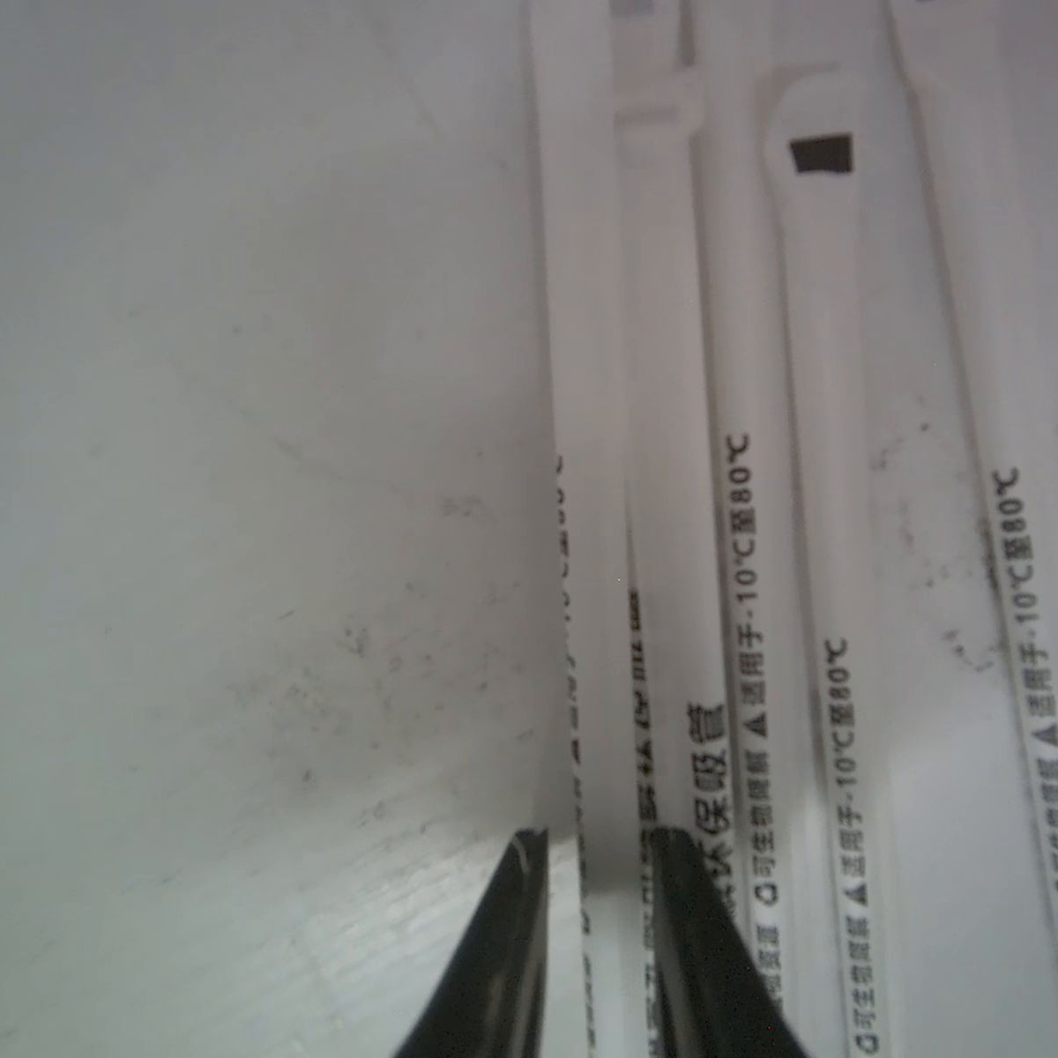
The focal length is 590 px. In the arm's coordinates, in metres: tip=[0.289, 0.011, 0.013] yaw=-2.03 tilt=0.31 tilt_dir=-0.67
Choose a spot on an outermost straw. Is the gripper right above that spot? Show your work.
Outermost straw: at (580, 550)
Where the gripper would land: (585, 856)
Gap right in the picture ≈ -0.001 m
Gap up in the picture ≈ 0.047 m
Picture right, in the arm's axes = (cos(yaw), sin(yaw)) = (cos(-2.03), sin(-2.03)) = (-0.443, -0.896)
Picture up, in the arm's axes = (-sin(yaw), cos(yaw)) = (0.896, -0.443)
Move = gap right · picture right + gap up · picture up = -0.001 · (-0.443, -0.896) + 0.047 · (0.896, -0.443) = (0.043, -0.020) m
New position = tip + move = (0.289, 0.011) + (0.043, -0.020) = (0.332, -0.009) m
Length of the move = √(0.043² + (-0.020)²) = 0.047 m
Lined up (within 0.02 m)? 0.047 ≥ 0.02, so no
